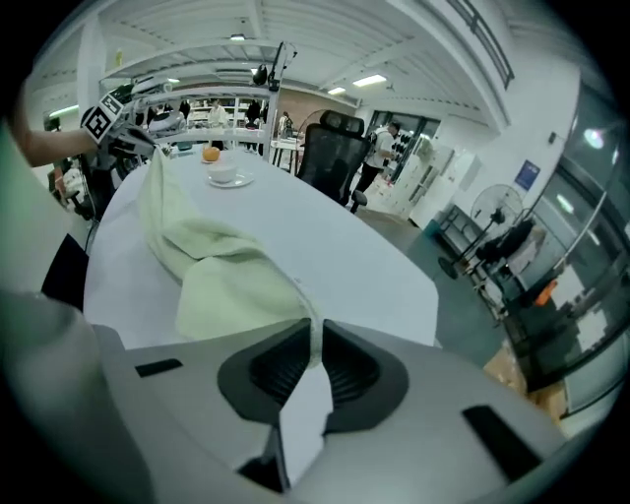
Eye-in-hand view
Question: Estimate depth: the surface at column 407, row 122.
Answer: 3.146 meters

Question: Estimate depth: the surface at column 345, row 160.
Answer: 1.056 meters

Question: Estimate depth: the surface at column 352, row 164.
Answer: 1.058 meters

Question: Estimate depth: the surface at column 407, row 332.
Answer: 0.220 meters

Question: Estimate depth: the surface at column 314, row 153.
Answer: 1.060 meters

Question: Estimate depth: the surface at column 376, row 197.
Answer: 3.561 meters

